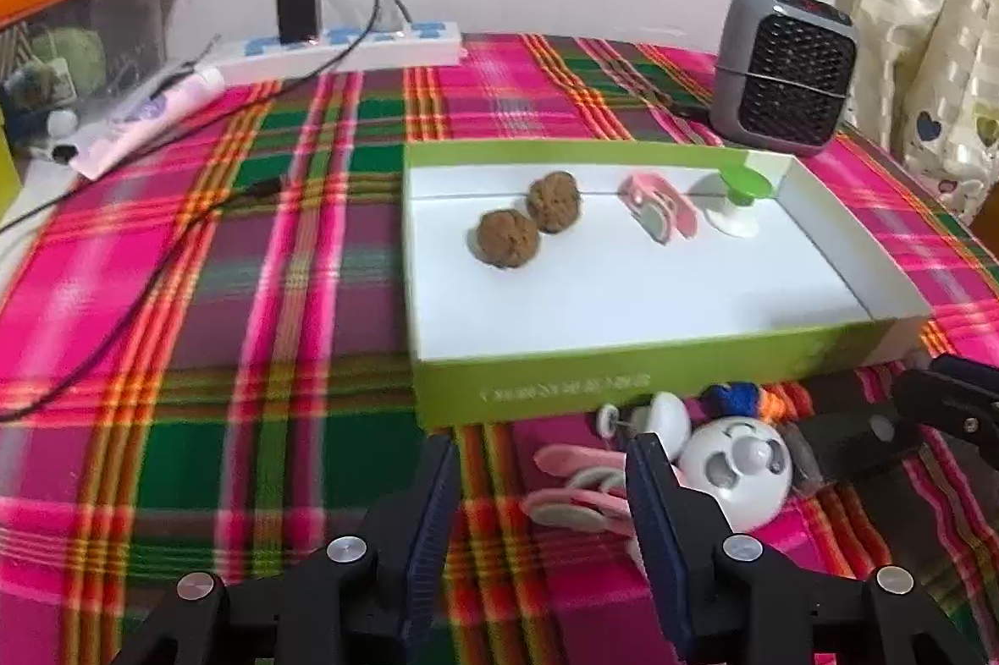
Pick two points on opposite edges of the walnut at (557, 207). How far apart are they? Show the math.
True size ~ 2.7 cm
Edge pixels: (542, 177), (567, 227)
Size in pixels = sqrt((567 - 542)**2 + (227 - 177)**2) = 56 px
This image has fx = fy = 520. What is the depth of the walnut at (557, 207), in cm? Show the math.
Depth = focal length * true size / size in pixels = 520 * 2.7 / 56 = 25.1 cm
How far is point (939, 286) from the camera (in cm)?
28.5
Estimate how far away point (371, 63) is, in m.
0.402
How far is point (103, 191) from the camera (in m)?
0.249
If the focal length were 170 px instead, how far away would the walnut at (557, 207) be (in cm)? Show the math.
Depth = focal length * true size / size in pixels = 170 * 2.7 / 56 = 8.2 cm
